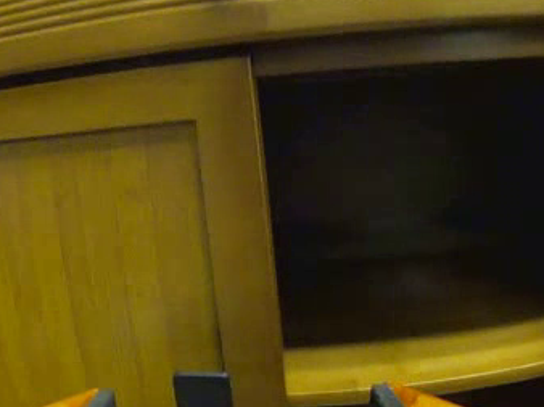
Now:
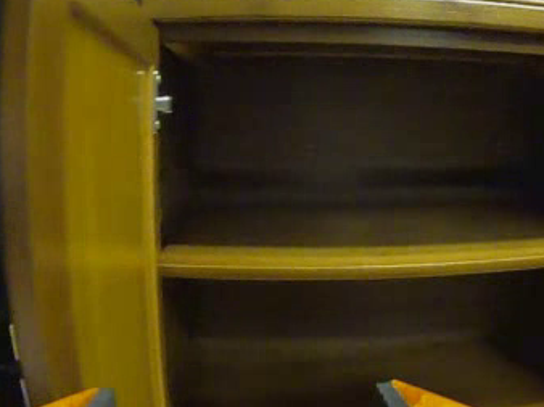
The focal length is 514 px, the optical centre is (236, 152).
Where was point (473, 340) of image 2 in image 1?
out of view
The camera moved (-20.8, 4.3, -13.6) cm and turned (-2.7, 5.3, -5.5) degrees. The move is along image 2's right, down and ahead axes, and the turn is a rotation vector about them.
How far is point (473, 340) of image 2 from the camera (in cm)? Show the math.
Match in image 1: out of view, so can't triangulate
Depth by eye: about 78.2 cm
